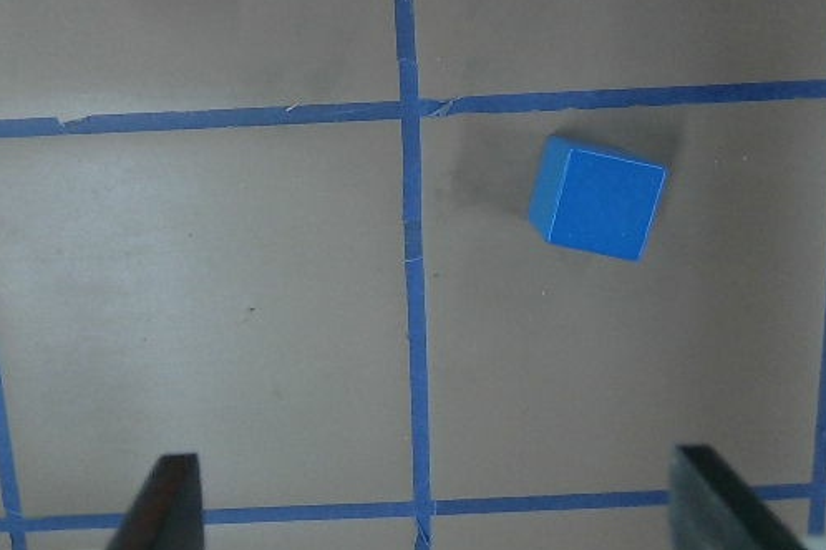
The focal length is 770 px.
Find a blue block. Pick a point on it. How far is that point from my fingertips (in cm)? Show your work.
Where the fingertips would meet: at (429, 466), depth ≈ 16.0 cm
Blue block: at (596, 196), depth ≈ 37.4 cm
Forward = object depth - fingertip depth = 37.4 - 16.0 = 21.4 cm
Right of the fingertips ≈ 9.6 cm
Down from the fingertips ≈ -5.4 cm
Total distance = sqrt(forward^2 + right^2 + down^2) = sqrt(21.4^2 + 9.6^2 + (-5.4)^2) = 24.1 cm
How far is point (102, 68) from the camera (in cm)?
41.1
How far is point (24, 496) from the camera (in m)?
0.459
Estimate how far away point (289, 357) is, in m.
0.442
